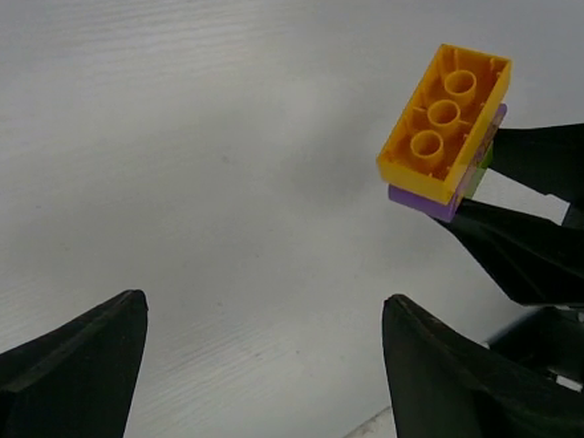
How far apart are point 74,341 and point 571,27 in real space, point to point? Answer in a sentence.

Going straight from point 74,341 to point 571,27 covers 52.8 cm.

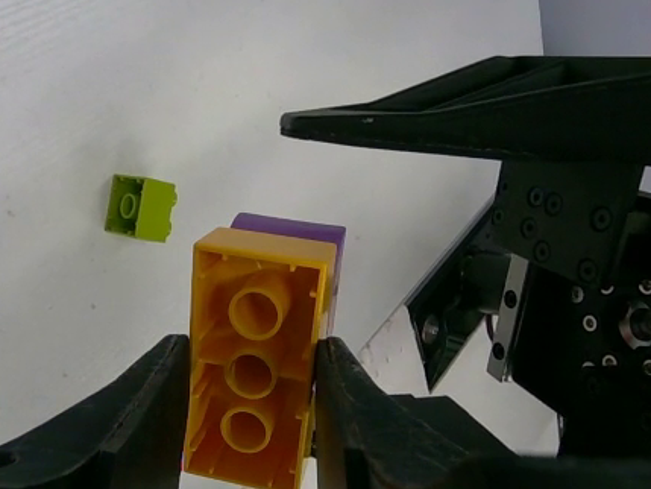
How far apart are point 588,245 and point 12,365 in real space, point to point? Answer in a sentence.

Going straight from point 588,245 to point 12,365 covers 26.1 cm.

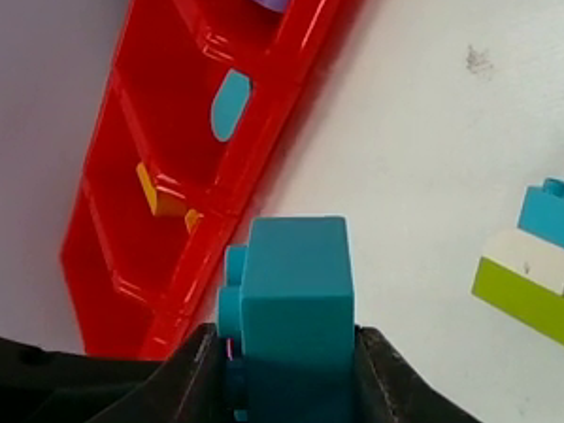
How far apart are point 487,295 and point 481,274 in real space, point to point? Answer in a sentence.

Going straight from point 487,295 to point 481,274 covers 1.0 cm.

